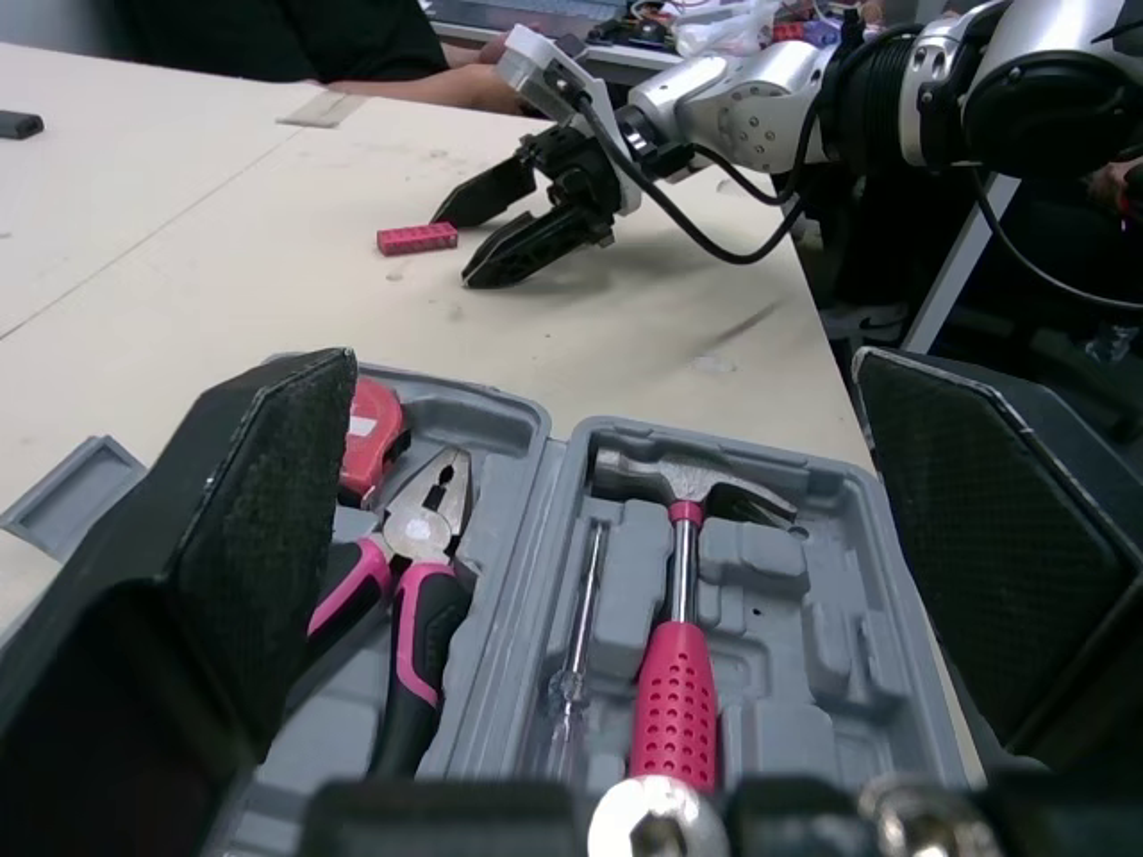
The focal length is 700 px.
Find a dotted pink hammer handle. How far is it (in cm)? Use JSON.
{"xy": [675, 704], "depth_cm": 18.5}
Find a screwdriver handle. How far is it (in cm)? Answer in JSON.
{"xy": [431, 602], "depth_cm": 19.9}
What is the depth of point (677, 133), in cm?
40.3
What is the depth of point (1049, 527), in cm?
6.2
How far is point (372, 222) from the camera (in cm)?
46.0
